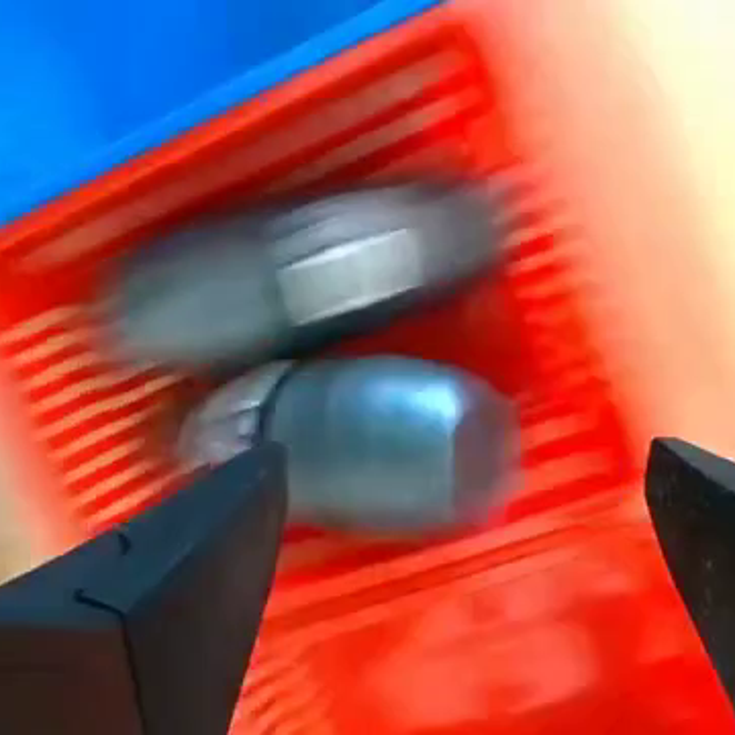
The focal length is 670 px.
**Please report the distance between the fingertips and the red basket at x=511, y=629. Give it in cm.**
Approximately 13.1 centimetres.

